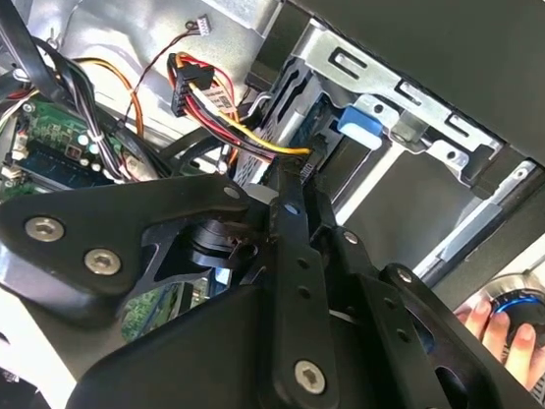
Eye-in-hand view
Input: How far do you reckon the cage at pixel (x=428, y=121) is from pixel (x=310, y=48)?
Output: 48 mm.
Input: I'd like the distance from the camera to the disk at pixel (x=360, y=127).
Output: 139 mm.
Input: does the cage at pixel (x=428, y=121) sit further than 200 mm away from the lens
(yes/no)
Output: No.
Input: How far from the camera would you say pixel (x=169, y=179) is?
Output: 103 mm.
